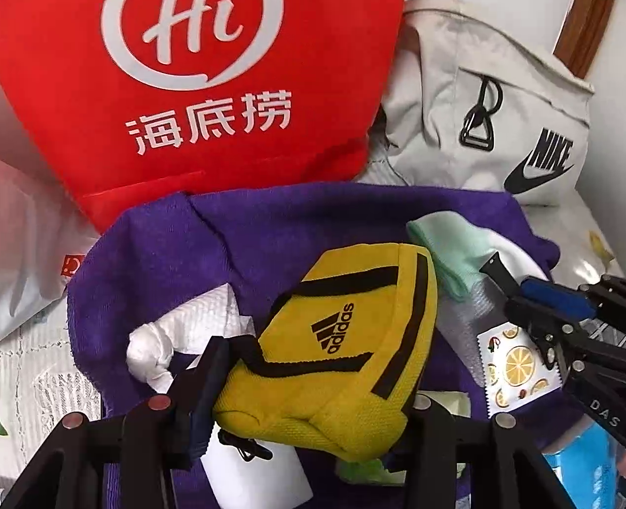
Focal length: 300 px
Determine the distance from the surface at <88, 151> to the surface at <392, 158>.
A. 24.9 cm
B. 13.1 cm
A
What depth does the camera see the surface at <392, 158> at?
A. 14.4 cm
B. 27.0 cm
B
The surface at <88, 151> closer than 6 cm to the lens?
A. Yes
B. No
B
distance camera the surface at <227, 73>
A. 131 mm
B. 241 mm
A
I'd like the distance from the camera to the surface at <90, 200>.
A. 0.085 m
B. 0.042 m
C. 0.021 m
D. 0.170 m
D
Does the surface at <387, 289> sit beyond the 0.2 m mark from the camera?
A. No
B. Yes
A
